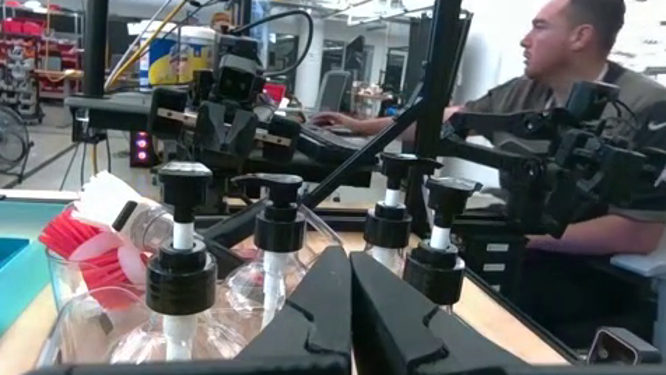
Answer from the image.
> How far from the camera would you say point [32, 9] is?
About 342 centimeters from the camera.
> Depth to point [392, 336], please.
7 centimeters.
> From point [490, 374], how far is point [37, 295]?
~48 centimeters
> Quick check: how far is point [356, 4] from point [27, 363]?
Close to 393 centimeters.
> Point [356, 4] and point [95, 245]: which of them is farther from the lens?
Point [356, 4], I'd say.
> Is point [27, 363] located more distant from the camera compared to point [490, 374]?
Yes
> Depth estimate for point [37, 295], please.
Close to 41 centimeters.
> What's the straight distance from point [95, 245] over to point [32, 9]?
The distance is about 404 centimeters.
